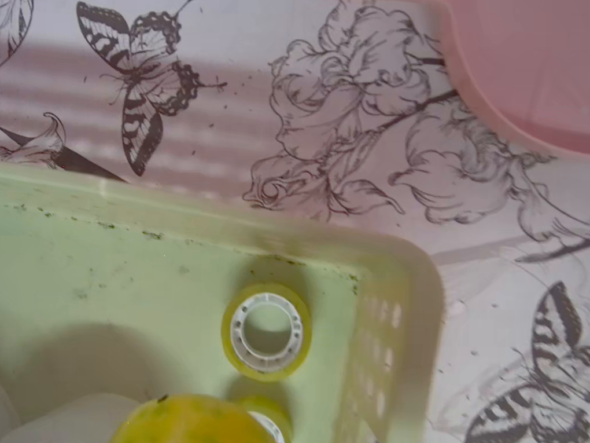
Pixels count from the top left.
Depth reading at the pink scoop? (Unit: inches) 7.6 in
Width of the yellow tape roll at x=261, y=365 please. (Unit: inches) 1.7 in
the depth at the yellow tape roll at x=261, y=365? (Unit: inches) 7.8 in
